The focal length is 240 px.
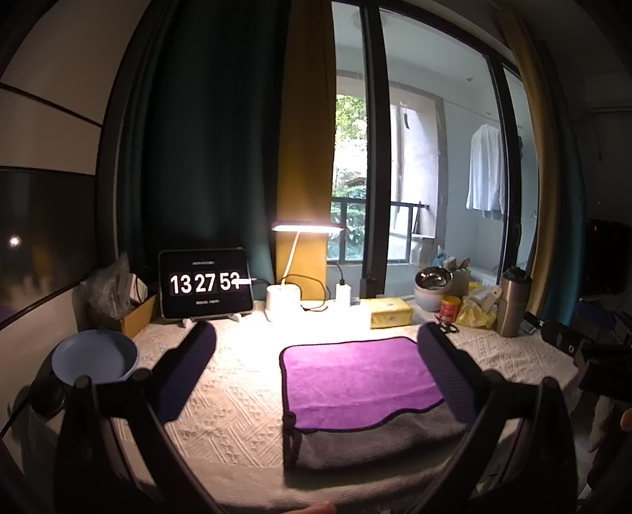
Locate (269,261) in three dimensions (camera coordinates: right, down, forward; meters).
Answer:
(-0.127, 0.018, 0.681)

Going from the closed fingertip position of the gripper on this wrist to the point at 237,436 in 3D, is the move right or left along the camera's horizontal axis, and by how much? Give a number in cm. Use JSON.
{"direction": "left", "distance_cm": 10.1}

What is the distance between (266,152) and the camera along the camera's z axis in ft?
1.916

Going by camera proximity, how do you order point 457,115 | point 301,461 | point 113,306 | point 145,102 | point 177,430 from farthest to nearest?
point 457,115, point 145,102, point 113,306, point 177,430, point 301,461

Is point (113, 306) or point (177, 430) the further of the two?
point (113, 306)

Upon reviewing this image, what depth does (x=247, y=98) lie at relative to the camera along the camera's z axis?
20.66 inches

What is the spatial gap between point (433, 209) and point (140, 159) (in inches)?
101.17

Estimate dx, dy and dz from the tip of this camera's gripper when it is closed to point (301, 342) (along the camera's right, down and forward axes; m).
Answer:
(-0.028, 0.158, 0.383)

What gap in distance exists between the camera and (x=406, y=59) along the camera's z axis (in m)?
1.839

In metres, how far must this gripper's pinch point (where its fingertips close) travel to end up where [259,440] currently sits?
0.246

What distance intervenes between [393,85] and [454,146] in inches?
36.00

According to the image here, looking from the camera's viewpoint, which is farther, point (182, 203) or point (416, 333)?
point (182, 203)

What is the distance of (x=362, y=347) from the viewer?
490 millimetres

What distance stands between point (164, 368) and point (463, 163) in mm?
2847

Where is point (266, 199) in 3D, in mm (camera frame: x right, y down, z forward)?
(-126, -150, 625)

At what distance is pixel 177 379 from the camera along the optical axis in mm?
70

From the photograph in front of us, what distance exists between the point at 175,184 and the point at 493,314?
3.095 ft

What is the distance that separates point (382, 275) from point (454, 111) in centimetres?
243.1

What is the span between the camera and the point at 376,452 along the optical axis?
20.9cm

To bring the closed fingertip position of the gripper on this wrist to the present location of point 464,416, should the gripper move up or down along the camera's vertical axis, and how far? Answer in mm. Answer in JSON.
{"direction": "down", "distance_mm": 22}

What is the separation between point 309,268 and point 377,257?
0.298m

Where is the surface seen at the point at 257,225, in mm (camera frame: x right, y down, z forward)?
(-152, -81, 642)

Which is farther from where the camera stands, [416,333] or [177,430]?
[416,333]

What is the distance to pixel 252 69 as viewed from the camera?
0.499m

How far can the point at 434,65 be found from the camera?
1.807 m

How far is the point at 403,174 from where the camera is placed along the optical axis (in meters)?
2.780

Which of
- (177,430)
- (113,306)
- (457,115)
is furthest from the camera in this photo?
(457,115)
